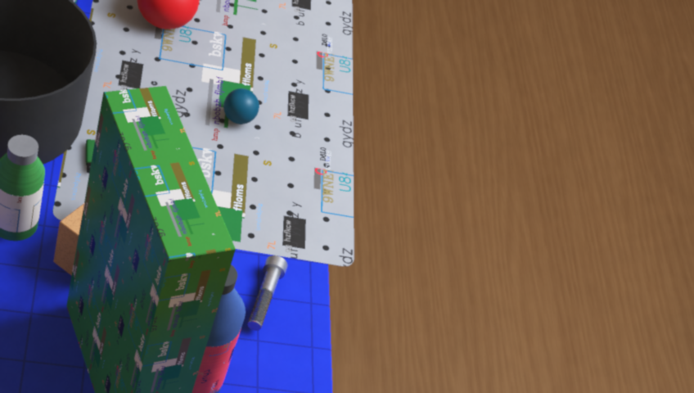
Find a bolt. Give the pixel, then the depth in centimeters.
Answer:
[267, 290], 147.3 centimeters

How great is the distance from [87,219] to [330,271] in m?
1.399

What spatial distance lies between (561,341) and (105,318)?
1571 mm

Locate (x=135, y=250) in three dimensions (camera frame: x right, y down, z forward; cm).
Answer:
(-18.0, 4.6, 116.8)

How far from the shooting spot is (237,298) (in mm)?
1298

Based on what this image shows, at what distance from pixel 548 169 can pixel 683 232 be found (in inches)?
12.73

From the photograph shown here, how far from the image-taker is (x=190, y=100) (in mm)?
1661

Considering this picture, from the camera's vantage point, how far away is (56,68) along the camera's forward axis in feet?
5.341

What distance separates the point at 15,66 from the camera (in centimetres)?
161.9

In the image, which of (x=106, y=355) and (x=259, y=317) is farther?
(x=259, y=317)

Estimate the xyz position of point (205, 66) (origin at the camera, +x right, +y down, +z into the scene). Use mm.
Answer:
(-176, -161, 1707)

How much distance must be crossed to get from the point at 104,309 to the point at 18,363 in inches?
5.38

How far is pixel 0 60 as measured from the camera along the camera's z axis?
5.314ft

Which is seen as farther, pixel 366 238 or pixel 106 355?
pixel 366 238

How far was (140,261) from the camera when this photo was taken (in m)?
1.159

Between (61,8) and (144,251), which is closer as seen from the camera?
(144,251)

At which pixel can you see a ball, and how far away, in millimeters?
[241, 106], 1624 millimeters

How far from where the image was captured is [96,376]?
4.409 ft

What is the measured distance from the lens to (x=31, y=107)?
1.448m
